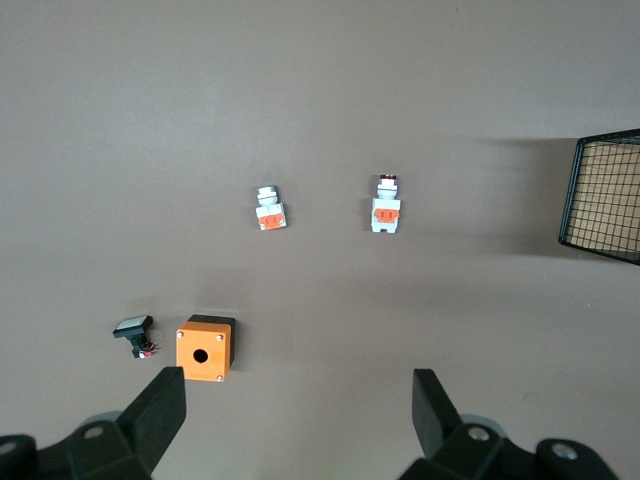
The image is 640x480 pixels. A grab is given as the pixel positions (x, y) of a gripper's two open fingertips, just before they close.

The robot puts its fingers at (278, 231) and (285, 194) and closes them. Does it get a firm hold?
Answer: Yes

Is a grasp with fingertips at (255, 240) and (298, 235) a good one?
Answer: No

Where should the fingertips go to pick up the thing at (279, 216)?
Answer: [[252, 210], [289, 203]]

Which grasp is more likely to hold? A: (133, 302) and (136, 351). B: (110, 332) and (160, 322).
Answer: B

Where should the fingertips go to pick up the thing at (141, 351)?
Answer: [[110, 334], [161, 330]]

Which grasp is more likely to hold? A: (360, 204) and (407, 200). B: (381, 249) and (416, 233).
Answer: A

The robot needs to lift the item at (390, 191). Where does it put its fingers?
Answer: [[365, 200], [404, 204]]

